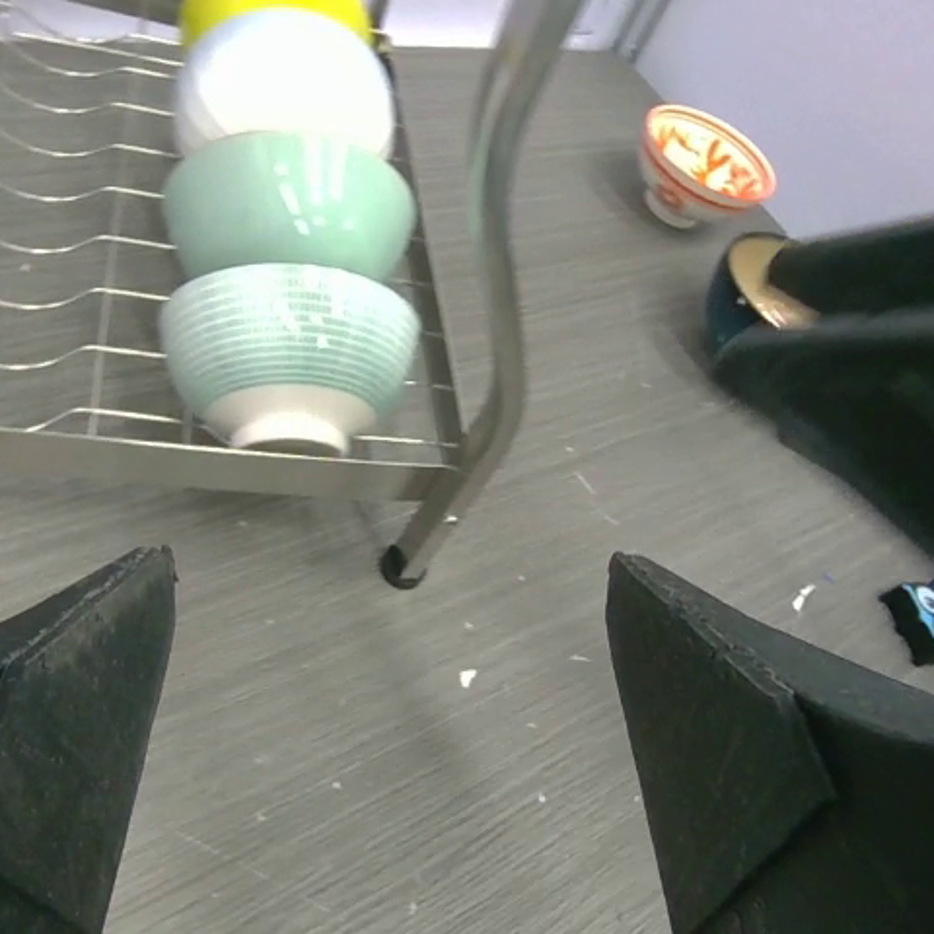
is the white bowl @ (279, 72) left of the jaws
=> Yep.
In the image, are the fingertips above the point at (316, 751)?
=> Yep.
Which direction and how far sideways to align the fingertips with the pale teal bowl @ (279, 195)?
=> Left 50 millimeters.
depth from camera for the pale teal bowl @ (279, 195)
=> 355 millimeters.
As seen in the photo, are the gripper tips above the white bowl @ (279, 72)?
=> Nope.
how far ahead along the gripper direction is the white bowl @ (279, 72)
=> 312 millimeters.
